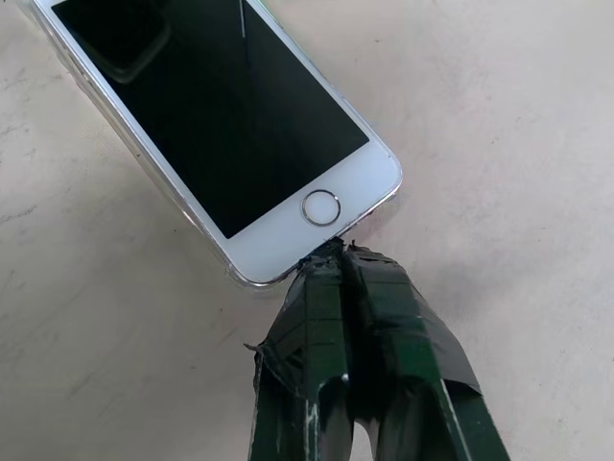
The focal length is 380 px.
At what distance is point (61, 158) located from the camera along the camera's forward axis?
0.350ft

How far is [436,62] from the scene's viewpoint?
13.4 cm

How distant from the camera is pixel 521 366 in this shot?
0.364 ft

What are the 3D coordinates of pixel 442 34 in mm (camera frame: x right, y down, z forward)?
(52, -72, 138)

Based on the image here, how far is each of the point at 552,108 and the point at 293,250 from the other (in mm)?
115

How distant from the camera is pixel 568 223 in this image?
127mm

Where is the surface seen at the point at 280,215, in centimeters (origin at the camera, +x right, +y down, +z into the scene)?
(-0.6, -0.4, 9.9)

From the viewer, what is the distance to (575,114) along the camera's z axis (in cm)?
13.9

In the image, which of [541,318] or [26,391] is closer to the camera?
[26,391]

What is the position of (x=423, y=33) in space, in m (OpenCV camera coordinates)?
(0.044, -0.072, 0.136)

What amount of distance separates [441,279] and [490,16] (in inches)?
4.15

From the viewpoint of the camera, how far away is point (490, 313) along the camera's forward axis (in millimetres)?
114

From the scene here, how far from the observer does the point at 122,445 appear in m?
0.09

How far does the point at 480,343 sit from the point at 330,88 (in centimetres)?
8.8

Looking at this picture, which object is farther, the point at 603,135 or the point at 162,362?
the point at 603,135

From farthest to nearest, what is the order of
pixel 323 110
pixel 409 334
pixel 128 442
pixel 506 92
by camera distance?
pixel 506 92
pixel 323 110
pixel 128 442
pixel 409 334

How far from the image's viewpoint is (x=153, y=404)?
9.3cm

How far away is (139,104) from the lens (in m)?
0.11

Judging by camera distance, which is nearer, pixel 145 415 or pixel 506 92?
pixel 145 415

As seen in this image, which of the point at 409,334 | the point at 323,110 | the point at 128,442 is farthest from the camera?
the point at 323,110

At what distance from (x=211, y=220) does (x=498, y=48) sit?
0.12 metres

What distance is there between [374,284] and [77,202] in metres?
0.09

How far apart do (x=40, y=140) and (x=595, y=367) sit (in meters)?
0.18
